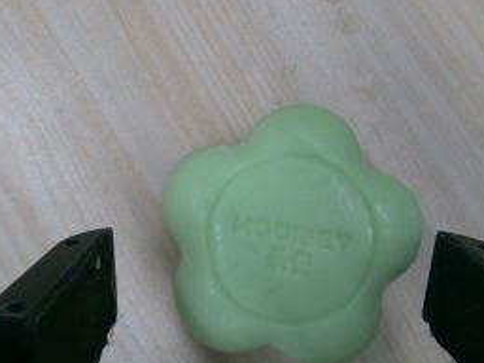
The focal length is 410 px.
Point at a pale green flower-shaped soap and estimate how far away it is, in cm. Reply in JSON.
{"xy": [295, 225], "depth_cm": 9.6}
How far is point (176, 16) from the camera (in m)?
0.130
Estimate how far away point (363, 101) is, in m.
0.128
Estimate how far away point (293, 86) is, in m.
0.129
